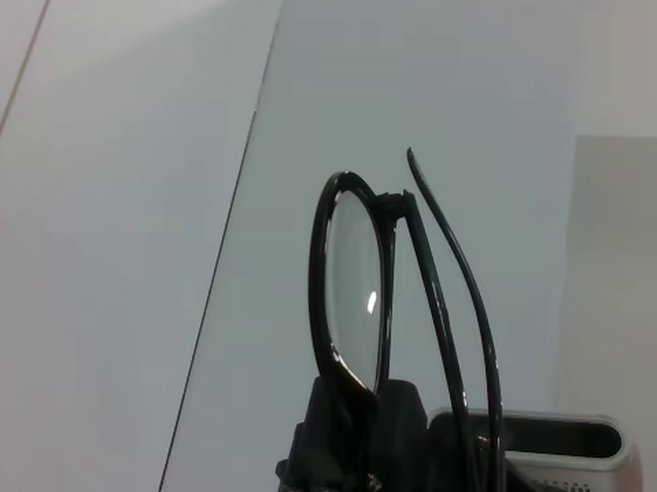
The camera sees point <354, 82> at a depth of 103 centimetres.
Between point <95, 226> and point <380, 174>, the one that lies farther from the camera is point <380, 174>.
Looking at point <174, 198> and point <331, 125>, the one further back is point <331, 125>.
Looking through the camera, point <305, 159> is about 99 centimetres away.
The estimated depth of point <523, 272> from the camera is 89 centimetres.
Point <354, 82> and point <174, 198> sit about 30 centimetres from each other.
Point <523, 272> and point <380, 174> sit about 20 centimetres from each other.
